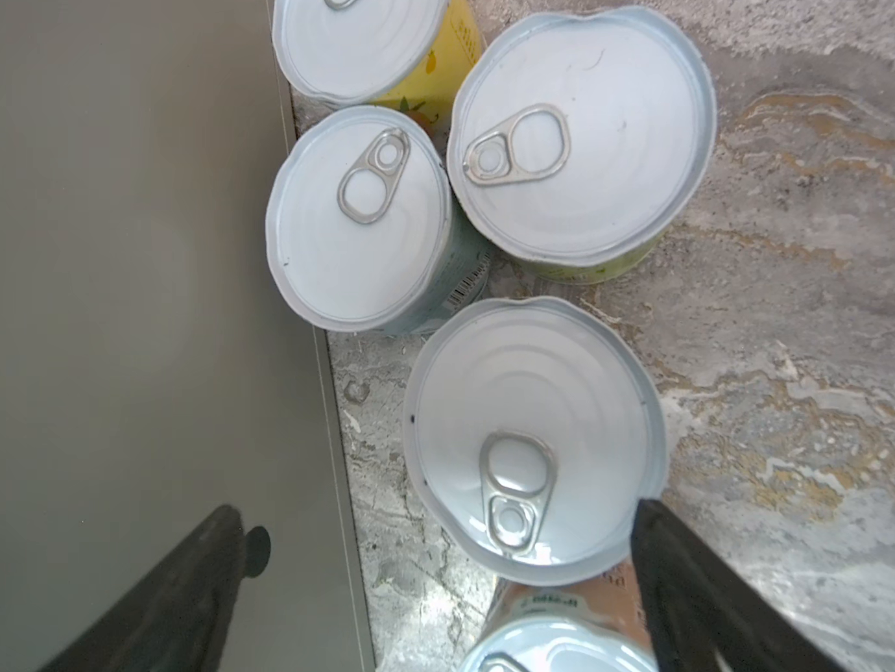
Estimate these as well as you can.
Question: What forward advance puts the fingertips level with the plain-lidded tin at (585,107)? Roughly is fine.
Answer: The plain-lidded tin at (585,107): 7 centimeters.

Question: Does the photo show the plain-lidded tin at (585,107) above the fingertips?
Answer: Yes.

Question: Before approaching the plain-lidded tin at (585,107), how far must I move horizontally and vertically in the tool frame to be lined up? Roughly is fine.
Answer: Go 5 centimeters right and 7 centimeters up.

